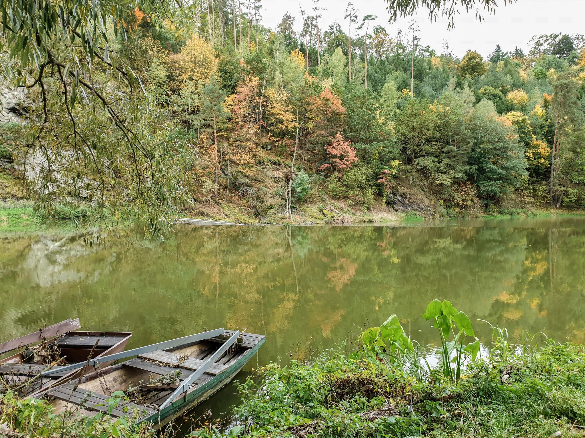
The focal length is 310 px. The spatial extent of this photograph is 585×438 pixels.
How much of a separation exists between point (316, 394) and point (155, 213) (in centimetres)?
274

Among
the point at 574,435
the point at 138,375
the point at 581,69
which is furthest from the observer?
the point at 581,69

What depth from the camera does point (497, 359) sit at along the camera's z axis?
10.2 feet

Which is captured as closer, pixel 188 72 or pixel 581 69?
pixel 188 72

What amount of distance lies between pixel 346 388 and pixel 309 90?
76.2ft

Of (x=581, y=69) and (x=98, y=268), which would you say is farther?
(x=581, y=69)

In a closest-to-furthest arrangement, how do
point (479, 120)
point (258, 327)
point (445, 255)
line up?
point (258, 327) → point (445, 255) → point (479, 120)

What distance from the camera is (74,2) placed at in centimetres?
193

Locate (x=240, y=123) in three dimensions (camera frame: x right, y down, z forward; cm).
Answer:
(-358, -663, 2141)

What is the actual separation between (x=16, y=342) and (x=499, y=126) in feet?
106

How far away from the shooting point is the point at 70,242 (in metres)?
12.7

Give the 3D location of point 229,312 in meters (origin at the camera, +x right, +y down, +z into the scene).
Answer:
(-1.25, 1.86, 6.10)

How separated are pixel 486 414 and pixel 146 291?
7.02m

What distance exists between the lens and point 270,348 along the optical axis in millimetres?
4727

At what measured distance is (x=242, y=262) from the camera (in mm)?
10086

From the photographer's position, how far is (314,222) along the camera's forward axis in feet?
66.9

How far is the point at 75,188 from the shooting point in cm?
389

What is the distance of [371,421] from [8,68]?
411 cm

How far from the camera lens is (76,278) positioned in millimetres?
8055

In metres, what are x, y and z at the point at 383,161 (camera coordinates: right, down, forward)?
(7.41, -4.71, 25.11)

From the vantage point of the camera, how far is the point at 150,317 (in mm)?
5867

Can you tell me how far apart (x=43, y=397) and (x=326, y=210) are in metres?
19.4

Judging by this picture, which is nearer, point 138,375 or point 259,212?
point 138,375
